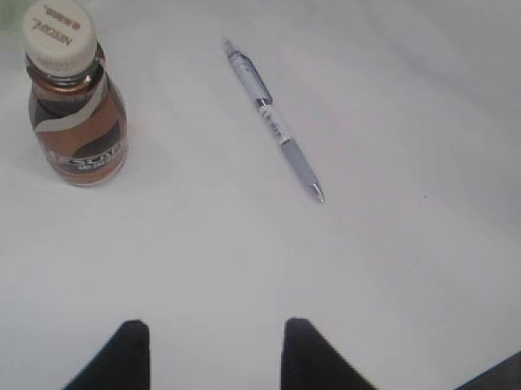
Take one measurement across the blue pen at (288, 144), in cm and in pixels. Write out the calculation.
True size ~ 15.3 cm
Endpoints: (227, 40), (322, 202)
Size in the image = sqrt((322 - 227)**2 + (202 - 40)**2) = 188 px
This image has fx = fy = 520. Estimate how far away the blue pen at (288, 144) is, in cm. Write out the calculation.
Depth = focal length * true size / size in the image = 520 * 15.3 / 188 = 42.3 cm
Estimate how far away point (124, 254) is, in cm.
37.9
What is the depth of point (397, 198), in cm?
41.9
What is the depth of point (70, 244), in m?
0.375
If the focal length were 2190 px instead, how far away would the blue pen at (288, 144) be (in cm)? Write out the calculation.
Depth = focal length * true size / size in the image = 2190 * 15.3 / 188 = 178.2 cm
